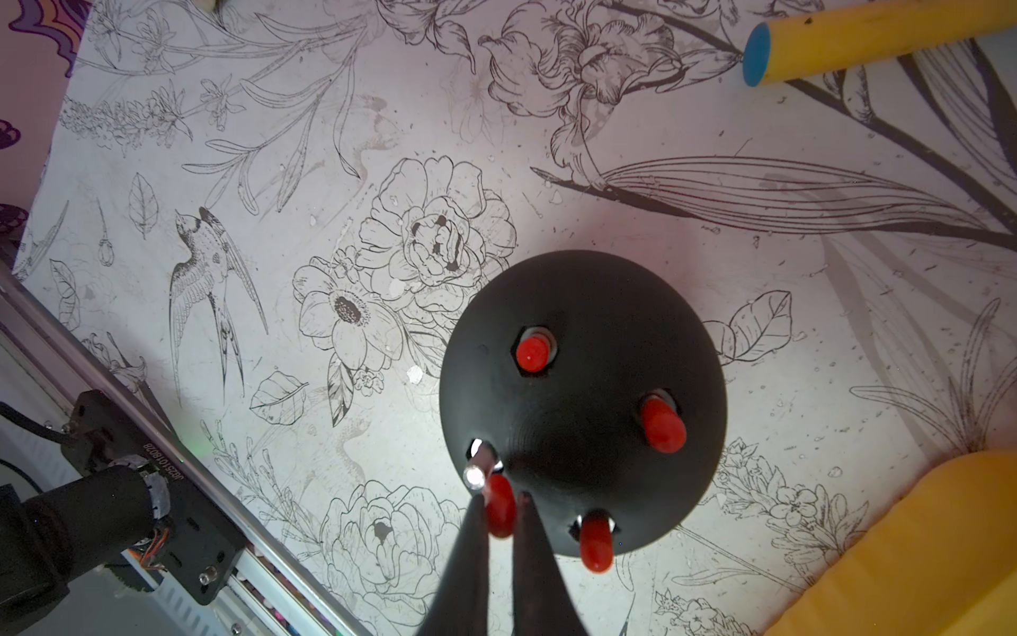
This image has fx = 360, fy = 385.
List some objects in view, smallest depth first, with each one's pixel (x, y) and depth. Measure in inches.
- black round holder: [568, 434]; 4.2 in
- yellow object: [804, 45]; 6.5 in

